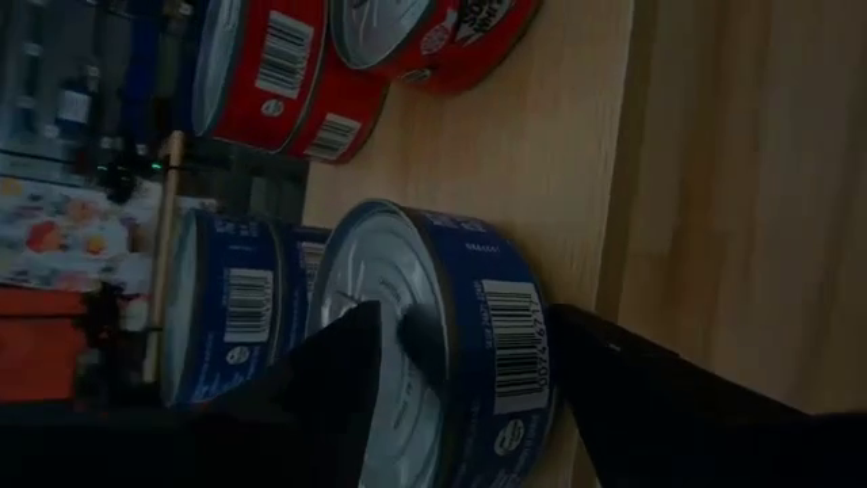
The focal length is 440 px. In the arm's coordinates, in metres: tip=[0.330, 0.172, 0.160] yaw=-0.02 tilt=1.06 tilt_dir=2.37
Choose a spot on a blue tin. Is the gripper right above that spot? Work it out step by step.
Blue tin: at (447, 346)
Where the gripper would land: (476, 324)
Error right in the picture ≈ 0.009 m (as if seen from straight overhead; perspective puts the point's pixel left of the landing spot)
Error up in the picture ≈ -0.007 m
Picture right, in the arm's axes = (cos(yaw), sin(yaw)) = (cos(-0.02), sin(-0.02)) = (1.000, -0.020)
Picture up, in the arm's axes = (-sin(yaw), cos(yaw)) = (0.020, 1.000)
Move = error right × picture right + error up × picture up = 0.009 × (1.000, -0.020) + (-0.007) × (0.020, 1.000) = (0.009, -0.007) m
Goal = tip + move = (0.330, 0.172) + (0.009, -0.007) = (0.339, 0.165) m
Distance to move = √(0.009² + (-0.007)²) = 0.011 m
Lined up (within 0.02 m)? 0.011 < 0.02, so yes
